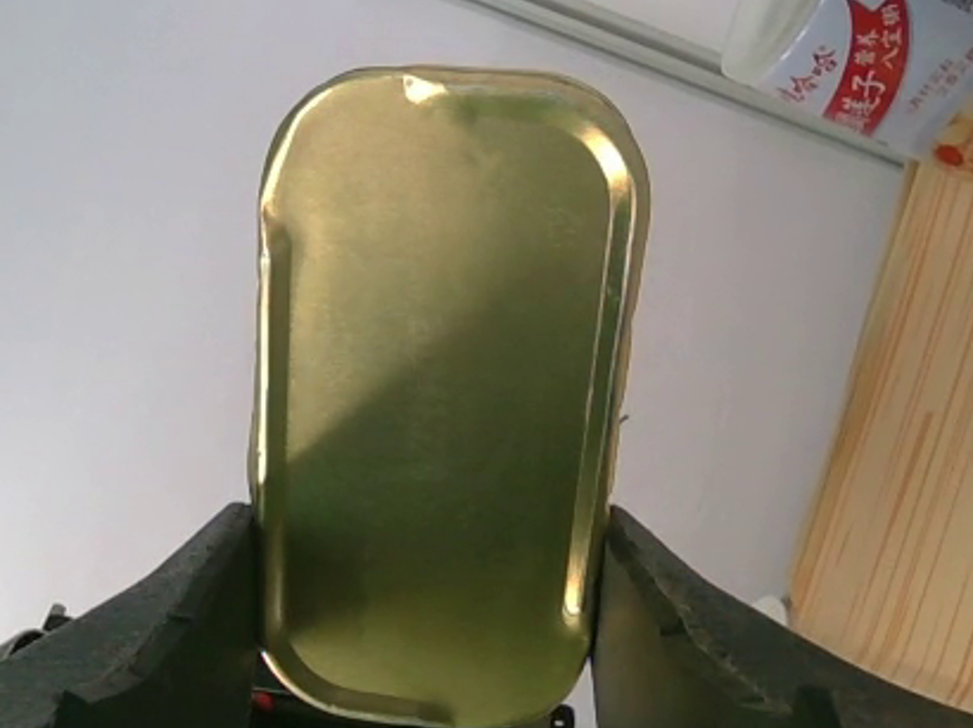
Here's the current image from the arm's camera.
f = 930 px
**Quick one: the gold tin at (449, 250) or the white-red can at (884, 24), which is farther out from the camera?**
the white-red can

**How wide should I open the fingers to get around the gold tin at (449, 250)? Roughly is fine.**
0.05 m

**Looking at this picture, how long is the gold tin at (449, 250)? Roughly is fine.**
0.09 m

